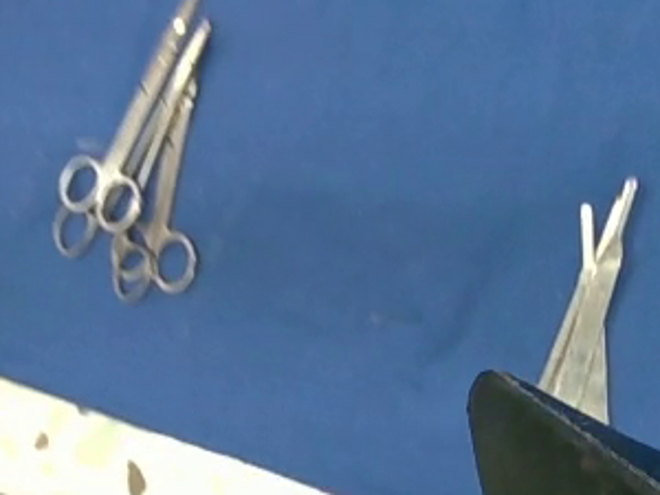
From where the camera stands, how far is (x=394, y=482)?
36.8cm

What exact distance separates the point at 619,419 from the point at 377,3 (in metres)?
0.203

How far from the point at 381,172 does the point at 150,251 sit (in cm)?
12.3

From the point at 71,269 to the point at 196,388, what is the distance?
3.82 inches

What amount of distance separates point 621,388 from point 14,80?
0.348 m

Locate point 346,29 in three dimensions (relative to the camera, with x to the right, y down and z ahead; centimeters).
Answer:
(0.6, -9.8, 39.9)

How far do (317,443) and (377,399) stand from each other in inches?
1.34

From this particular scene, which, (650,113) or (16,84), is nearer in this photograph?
(650,113)

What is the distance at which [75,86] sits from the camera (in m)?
0.454

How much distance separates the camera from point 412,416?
1.213ft

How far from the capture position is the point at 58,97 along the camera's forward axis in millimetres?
458

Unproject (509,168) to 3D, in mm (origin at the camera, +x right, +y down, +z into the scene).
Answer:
(72, -32, 365)

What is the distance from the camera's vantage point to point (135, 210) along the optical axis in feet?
1.403

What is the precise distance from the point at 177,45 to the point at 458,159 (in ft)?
0.515

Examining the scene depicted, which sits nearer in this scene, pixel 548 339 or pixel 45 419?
pixel 548 339

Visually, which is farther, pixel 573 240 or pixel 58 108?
pixel 58 108

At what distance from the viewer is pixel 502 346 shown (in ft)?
1.178

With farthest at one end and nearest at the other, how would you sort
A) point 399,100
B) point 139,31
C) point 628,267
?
1. point 139,31
2. point 399,100
3. point 628,267

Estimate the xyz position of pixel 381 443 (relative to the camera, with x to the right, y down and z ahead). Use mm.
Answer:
(22, 84, 373)

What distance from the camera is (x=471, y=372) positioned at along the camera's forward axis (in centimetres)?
36.3

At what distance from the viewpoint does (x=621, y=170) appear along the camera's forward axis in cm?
34.9

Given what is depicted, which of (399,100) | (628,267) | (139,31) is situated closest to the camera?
(628,267)

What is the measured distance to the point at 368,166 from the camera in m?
0.387
